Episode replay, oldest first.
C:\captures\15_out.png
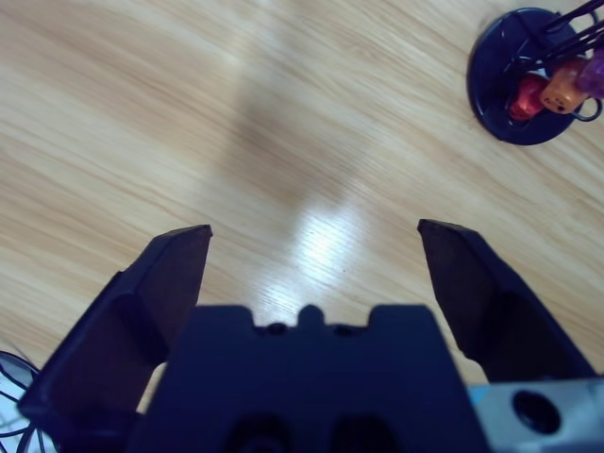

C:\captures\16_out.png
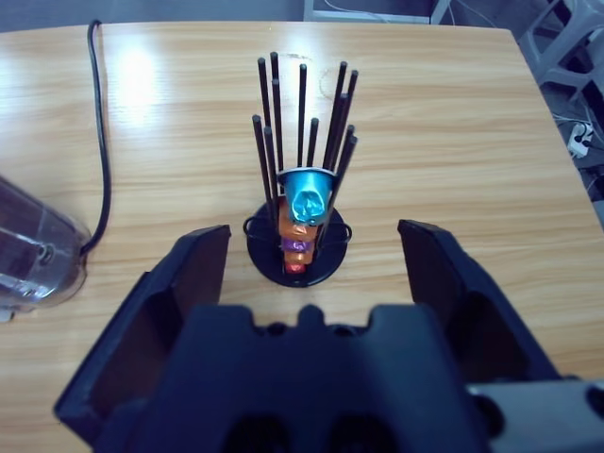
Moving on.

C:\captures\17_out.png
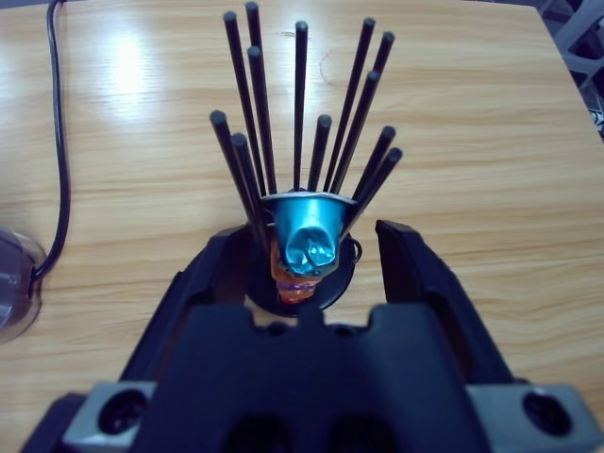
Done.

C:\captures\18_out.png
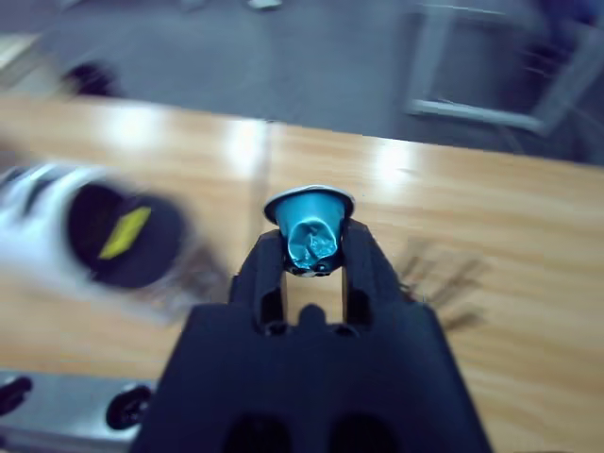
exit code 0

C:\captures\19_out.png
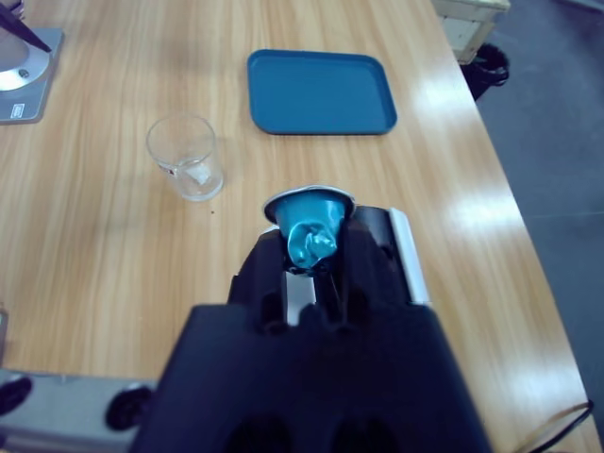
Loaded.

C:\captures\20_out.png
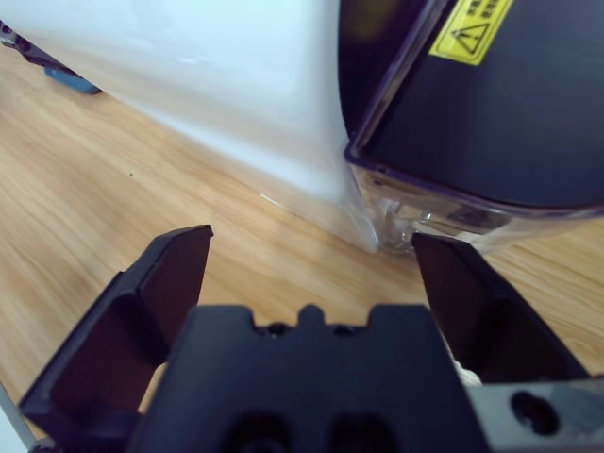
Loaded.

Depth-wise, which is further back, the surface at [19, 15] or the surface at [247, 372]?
surface at [19, 15]
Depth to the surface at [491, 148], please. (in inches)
2.4
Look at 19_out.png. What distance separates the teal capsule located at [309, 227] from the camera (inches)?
3.8
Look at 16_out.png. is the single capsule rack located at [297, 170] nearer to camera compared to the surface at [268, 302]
Yes.
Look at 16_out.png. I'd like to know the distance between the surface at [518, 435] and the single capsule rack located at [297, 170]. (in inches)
5.5
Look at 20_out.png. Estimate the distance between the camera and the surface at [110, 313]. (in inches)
2.6
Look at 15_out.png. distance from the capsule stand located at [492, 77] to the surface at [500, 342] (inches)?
9.6
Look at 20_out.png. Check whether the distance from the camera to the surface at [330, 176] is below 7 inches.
Yes.
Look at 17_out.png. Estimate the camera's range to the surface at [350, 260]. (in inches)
10.0
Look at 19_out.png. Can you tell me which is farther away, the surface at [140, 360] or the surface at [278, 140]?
surface at [278, 140]
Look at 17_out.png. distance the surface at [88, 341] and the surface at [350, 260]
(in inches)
9.0
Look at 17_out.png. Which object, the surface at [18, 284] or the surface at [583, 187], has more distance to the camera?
surface at [583, 187]
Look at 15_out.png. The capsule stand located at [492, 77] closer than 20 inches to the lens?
Yes.
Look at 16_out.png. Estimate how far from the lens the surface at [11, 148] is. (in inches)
12.5
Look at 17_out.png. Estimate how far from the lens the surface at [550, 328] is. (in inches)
10.2
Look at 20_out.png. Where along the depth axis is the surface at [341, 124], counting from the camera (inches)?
2.7
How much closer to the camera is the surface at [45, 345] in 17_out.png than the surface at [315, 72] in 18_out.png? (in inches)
65.0
